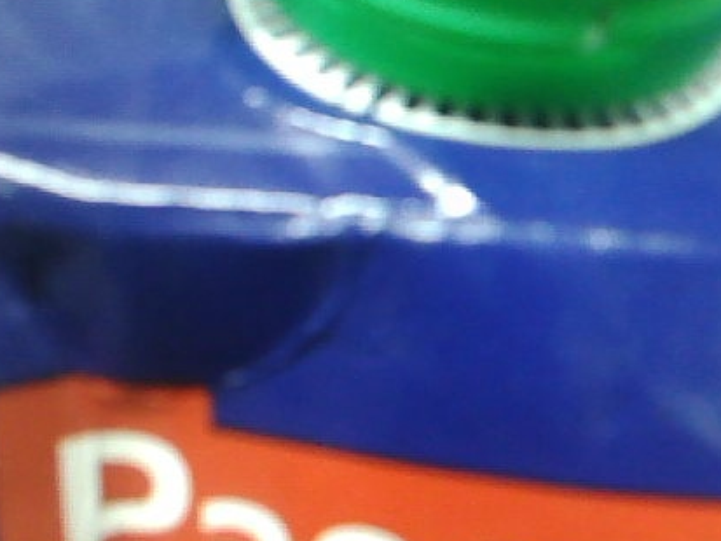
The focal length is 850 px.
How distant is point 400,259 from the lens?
0.04 metres

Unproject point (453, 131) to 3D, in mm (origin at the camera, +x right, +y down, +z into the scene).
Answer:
(5, -8, 48)

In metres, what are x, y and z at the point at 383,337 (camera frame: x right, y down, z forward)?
(0.001, 0.004, 0.047)

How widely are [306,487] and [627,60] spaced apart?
0.102 ft

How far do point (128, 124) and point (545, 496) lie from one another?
3.2 centimetres

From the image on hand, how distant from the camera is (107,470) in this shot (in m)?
0.05

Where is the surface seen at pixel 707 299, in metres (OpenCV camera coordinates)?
(0.018, 0.002, 0.044)

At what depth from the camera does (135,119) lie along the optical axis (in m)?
0.05

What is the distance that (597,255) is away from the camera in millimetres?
44

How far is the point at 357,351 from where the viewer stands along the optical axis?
4.8cm

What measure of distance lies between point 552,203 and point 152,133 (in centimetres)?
2.2

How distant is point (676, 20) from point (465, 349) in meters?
0.02

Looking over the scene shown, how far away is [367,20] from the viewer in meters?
0.05

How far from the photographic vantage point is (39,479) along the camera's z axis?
54 mm

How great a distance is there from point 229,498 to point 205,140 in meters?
0.02

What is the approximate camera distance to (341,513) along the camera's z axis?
5.2 centimetres

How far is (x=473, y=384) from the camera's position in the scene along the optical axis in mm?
47
